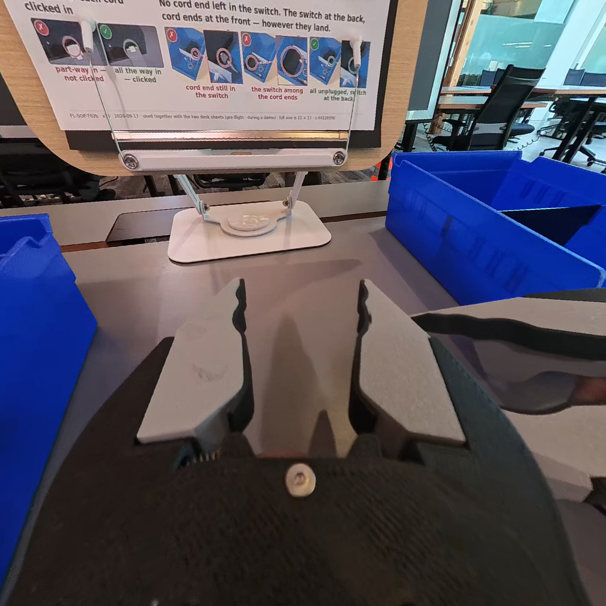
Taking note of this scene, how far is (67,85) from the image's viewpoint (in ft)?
0.658

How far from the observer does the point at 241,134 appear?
0.780 feet

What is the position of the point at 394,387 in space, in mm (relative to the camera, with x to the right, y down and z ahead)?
(26, 24, 73)

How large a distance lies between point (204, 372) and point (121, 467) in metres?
0.028

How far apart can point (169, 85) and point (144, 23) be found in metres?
0.037

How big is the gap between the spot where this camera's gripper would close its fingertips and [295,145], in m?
0.172

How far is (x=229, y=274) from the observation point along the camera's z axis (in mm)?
309

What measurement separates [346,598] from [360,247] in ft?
1.168

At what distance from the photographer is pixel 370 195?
51.3 centimetres

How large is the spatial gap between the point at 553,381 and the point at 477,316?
12.0cm

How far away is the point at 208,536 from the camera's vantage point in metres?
0.043

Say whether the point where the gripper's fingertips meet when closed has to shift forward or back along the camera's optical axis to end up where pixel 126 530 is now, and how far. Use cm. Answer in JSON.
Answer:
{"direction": "back", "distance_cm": 10.9}

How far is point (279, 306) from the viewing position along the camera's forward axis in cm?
26.9

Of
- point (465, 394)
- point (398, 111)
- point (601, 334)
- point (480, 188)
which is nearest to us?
point (465, 394)

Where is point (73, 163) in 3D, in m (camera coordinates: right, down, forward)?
(-0.208, -0.126, 0.230)

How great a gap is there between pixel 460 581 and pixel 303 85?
0.307 meters

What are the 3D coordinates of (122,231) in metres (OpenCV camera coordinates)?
(-0.270, -0.108, 0.381)

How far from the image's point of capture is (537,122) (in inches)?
157.07

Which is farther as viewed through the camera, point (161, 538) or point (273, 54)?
point (273, 54)

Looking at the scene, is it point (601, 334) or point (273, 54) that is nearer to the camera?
point (601, 334)

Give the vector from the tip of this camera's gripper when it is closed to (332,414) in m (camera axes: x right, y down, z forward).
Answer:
(0.022, 0.096, 0.033)

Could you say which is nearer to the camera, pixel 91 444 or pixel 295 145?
pixel 91 444

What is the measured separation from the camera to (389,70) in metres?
0.240

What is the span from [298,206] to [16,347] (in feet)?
1.297

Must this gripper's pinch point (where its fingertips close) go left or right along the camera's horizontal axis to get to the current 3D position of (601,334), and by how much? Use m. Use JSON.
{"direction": "right", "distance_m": 0.132}

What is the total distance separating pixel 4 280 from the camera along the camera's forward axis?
138 millimetres

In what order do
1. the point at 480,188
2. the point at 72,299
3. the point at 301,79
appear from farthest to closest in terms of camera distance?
1. the point at 480,188
2. the point at 301,79
3. the point at 72,299
